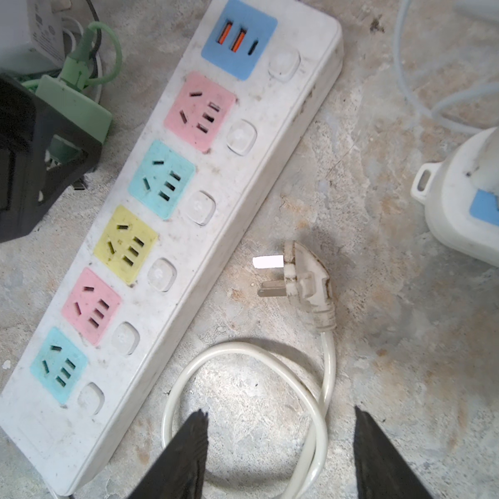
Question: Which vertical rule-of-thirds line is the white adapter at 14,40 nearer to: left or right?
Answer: left

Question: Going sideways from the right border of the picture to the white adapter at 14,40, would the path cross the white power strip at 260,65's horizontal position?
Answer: yes

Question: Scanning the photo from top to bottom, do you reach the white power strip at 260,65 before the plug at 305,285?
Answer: yes

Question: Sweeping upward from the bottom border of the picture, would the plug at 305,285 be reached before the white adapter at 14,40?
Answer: yes

